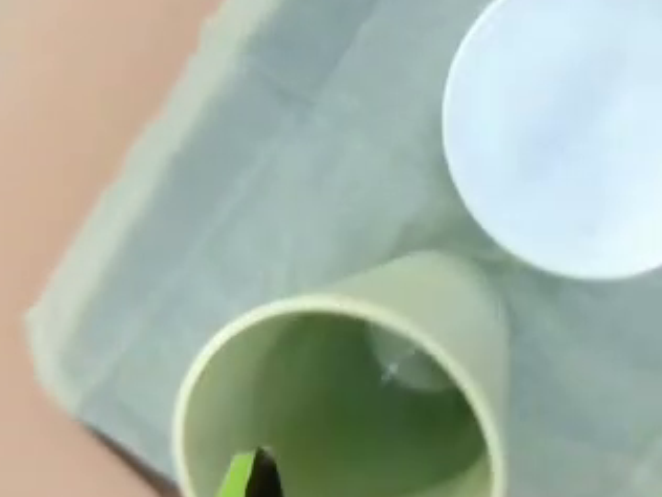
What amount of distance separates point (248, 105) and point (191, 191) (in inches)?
1.90

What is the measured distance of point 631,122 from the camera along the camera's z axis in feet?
0.839

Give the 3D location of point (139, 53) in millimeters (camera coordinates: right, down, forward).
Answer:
(-99, -97, 370)

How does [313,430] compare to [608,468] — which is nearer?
[313,430]

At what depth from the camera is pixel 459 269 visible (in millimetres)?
309

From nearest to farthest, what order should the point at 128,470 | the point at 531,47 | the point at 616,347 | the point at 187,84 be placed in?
the point at 531,47 < the point at 616,347 < the point at 187,84 < the point at 128,470

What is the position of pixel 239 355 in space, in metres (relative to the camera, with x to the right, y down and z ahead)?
(-0.025, 0.029, 0.205)

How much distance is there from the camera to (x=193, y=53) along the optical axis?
1.179 feet

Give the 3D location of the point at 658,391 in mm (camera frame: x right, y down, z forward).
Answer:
(142, 65, 309)

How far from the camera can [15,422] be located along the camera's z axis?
0.425 m

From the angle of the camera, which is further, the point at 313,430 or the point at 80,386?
the point at 80,386

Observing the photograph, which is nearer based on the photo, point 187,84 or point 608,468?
point 608,468

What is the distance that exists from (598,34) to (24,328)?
1.107ft

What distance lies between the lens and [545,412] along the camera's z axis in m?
0.328

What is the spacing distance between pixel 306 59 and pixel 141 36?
9.7cm

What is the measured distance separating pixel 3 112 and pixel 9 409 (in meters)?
0.173

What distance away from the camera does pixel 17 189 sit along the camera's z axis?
40.1 centimetres

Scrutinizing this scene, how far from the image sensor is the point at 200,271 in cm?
36.5

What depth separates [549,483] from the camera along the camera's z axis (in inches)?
12.98

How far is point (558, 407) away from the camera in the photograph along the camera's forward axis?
12.83 inches

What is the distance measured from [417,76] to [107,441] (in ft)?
0.786

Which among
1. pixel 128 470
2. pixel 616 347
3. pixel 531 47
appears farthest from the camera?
pixel 128 470
